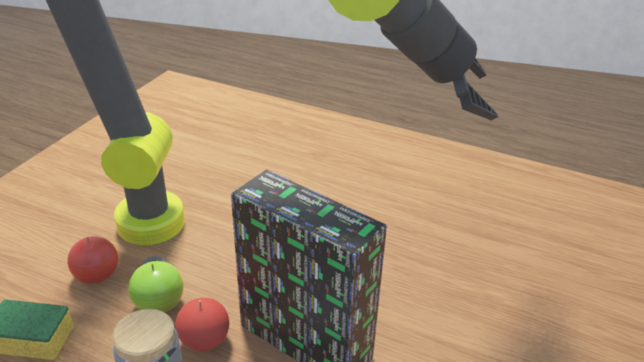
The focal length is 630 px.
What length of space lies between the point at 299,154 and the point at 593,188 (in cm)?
51.4

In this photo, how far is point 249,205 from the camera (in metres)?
0.68

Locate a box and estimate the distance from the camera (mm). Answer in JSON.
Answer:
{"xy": [307, 270], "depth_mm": 675}

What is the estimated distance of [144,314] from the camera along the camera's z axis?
658mm

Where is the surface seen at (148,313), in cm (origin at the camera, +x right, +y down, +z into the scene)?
(-18.1, 13.8, 66.0)

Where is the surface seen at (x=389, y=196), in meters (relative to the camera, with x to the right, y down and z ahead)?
(0.113, 0.026, 1.053)

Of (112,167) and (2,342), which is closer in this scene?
(2,342)

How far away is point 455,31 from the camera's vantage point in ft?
2.28

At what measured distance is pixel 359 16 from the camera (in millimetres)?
626

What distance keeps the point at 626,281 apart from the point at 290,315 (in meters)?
0.50

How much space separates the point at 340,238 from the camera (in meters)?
0.64

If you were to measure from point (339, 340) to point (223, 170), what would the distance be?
48.9 centimetres

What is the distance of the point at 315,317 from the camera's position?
2.317ft

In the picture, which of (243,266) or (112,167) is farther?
(112,167)

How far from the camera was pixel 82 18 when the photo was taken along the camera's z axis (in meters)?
0.76

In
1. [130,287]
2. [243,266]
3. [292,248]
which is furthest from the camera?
[130,287]

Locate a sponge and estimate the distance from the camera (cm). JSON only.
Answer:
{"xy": [33, 328], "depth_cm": 75.8}

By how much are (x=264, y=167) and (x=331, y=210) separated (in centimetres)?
45.9

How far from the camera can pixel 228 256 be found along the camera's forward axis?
925 millimetres
